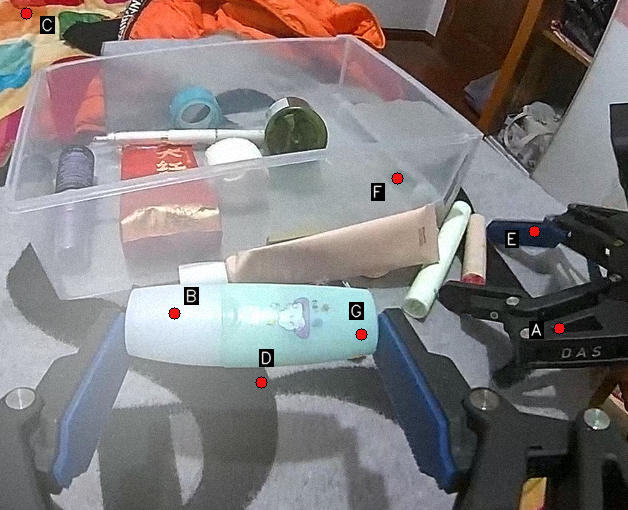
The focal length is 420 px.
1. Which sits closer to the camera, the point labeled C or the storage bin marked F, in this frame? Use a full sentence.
Looking at the point labeled C and the storage bin marked F, what sits nearer the lens is the storage bin marked F.
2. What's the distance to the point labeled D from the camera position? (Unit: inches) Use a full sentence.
The image puts the point labeled D at a depth of 7 inches.
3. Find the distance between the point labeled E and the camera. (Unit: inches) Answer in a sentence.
The distance between the camera and the point labeled E comes out to 10 inches.
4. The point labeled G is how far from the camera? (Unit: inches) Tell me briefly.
The depth of the point labeled G is 5 inches.
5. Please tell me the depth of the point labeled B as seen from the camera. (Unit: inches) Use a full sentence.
The point labeled B has a depth from the camera of 4 inches.
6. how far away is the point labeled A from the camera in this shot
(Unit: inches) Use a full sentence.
Relative to the camera, the point labeled A sits at a depth of 7 inches.
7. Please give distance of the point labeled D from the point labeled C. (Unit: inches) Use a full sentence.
The segment joining the point labeled D and the point labeled C has a length of 29 inches.
